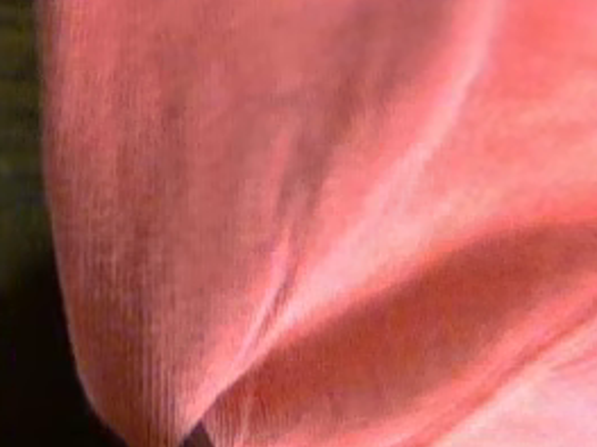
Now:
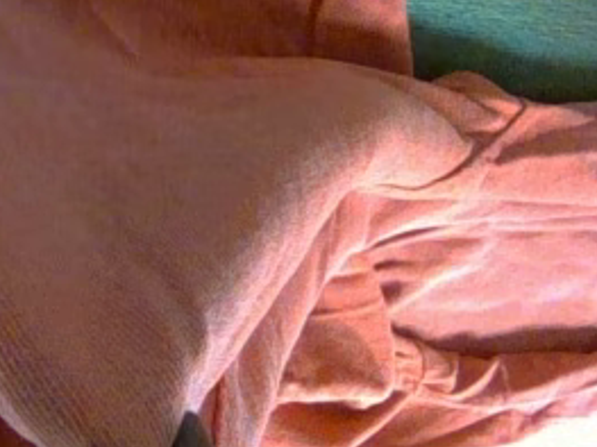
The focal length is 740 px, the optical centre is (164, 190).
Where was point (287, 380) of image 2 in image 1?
out of view
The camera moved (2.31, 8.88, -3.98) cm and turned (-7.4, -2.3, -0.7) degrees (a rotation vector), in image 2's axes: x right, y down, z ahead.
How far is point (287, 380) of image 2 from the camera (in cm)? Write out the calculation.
Same point in image 1: out of view, so can't triangulate
Depth by eye: about 26.3 cm
